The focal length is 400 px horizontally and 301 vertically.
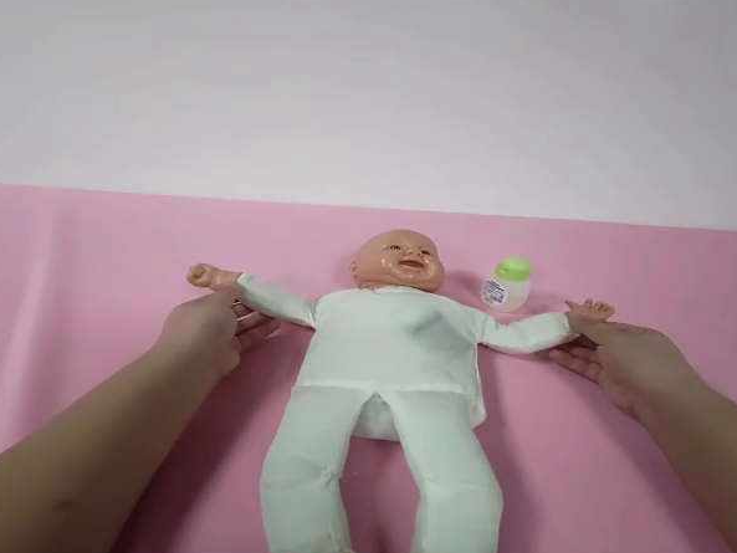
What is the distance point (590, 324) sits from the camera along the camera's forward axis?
0.376m

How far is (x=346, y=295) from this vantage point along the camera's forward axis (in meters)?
0.450

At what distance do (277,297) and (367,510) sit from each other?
0.261 meters

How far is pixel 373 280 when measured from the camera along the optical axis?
0.444 meters

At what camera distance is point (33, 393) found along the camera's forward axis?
375mm

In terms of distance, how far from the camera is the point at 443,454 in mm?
271

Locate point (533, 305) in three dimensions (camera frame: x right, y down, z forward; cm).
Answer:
(23.0, 5.4, 56.1)

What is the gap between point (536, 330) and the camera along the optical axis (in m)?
0.409

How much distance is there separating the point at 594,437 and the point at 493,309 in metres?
0.202

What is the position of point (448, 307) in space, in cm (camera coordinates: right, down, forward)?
(8.3, 4.3, 41.5)

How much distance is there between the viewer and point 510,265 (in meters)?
0.467

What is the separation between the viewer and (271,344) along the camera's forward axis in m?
0.428

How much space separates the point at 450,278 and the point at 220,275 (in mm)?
305

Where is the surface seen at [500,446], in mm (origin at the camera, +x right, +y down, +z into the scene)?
(109, 187, 340)

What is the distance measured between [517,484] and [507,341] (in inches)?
6.36

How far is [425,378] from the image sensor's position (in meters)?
0.332

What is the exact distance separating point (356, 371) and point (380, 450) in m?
0.084

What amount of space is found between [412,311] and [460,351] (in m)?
0.067
